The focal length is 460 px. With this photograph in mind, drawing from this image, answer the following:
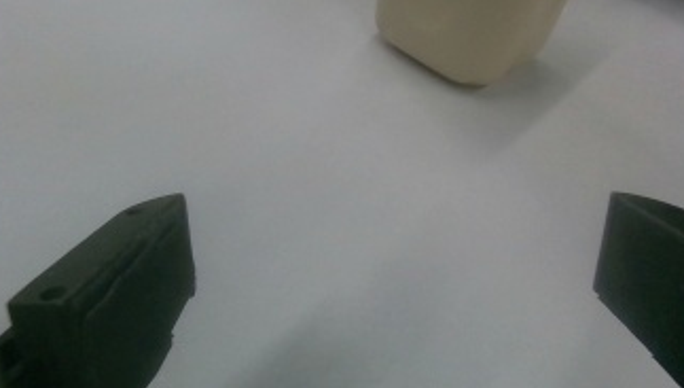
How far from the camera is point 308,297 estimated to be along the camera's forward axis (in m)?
0.152

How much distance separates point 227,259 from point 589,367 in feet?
0.406

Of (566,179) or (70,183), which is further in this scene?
(566,179)

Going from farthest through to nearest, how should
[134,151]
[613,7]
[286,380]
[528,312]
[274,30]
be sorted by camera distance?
[613,7] → [274,30] → [134,151] → [528,312] → [286,380]

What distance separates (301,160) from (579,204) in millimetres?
119

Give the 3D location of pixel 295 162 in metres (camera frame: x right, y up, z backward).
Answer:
(-0.019, 0.013, -0.191)

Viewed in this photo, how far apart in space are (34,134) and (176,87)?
0.060 m

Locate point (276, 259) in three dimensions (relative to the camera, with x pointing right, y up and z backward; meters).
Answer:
(-0.023, -0.023, -0.160)

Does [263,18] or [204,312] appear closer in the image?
[204,312]

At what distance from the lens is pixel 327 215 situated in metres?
0.175

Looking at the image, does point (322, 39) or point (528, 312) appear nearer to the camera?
point (528, 312)

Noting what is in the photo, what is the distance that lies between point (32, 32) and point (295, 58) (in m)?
0.132

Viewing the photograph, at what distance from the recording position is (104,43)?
23.1cm

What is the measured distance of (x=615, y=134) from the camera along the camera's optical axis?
0.230 meters

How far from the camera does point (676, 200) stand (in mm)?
203

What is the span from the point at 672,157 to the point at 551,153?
0.065 m

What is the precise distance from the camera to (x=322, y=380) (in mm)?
135

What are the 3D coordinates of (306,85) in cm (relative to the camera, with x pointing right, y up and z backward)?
(-1.8, 5.3, -22.6)

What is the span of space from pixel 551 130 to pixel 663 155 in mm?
57

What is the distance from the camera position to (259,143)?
0.642ft

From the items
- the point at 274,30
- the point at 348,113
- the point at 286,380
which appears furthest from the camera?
the point at 274,30

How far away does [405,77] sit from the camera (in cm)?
24.0

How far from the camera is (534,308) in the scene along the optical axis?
159mm
